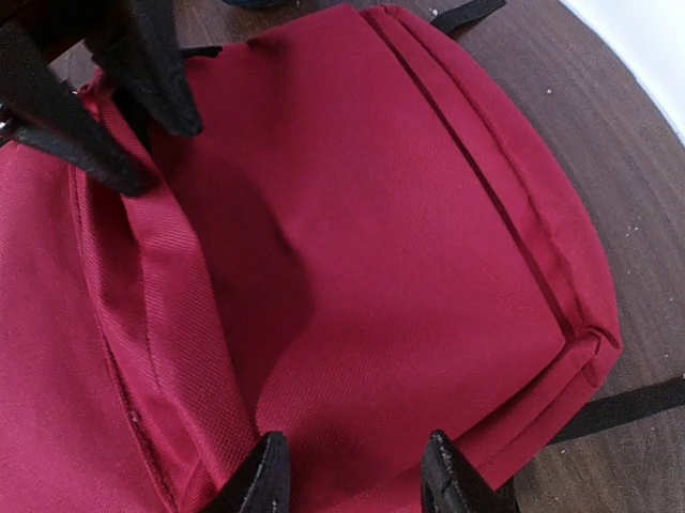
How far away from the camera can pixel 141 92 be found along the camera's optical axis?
125mm

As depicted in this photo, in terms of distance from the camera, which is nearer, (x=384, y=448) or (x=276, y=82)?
(x=384, y=448)

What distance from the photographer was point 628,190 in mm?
245

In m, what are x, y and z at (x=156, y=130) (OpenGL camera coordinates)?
(-0.092, 0.060, -0.152)

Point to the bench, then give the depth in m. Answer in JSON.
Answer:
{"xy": [642, 203], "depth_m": 0.241}

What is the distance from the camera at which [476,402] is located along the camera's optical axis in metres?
0.13

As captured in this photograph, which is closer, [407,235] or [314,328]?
[314,328]

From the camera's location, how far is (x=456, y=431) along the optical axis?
0.12 meters

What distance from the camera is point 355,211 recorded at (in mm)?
167

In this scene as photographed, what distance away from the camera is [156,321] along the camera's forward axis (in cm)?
10.4

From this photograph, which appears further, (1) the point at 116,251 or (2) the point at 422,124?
(2) the point at 422,124

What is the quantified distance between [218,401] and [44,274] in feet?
0.33

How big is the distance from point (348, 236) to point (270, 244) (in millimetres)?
35

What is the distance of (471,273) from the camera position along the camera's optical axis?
15.8 centimetres

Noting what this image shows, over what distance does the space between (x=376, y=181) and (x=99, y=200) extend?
4.96 inches

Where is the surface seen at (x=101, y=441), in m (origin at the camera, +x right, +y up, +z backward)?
(-0.092, -0.071, -0.102)

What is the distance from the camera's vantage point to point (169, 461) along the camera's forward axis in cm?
10.5

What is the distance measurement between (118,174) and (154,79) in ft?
0.13

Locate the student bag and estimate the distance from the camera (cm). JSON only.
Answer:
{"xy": [407, 214], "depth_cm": 16.8}
